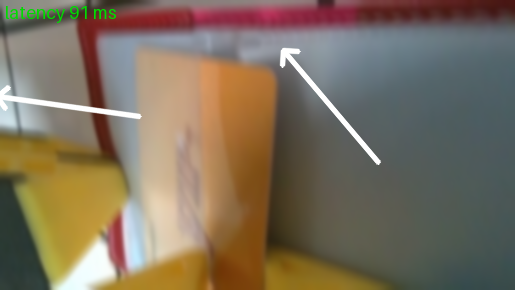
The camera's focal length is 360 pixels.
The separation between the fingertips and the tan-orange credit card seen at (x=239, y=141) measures 3 cm.
